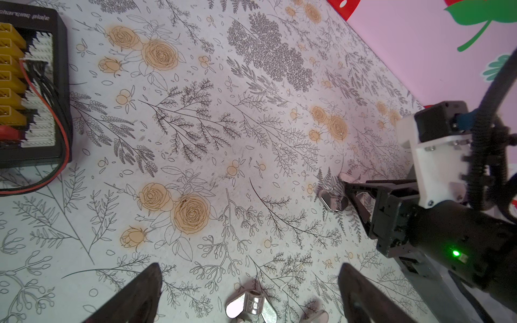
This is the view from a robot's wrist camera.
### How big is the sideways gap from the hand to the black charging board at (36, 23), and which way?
Left by 19.6 cm.

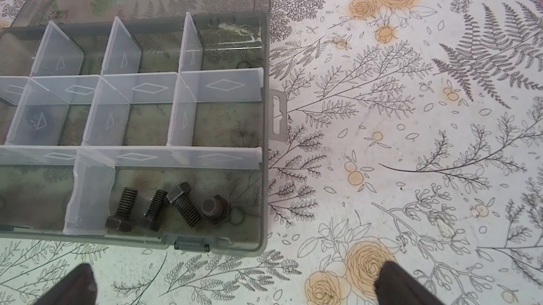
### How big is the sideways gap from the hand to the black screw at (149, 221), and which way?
Left by 7.1 cm.

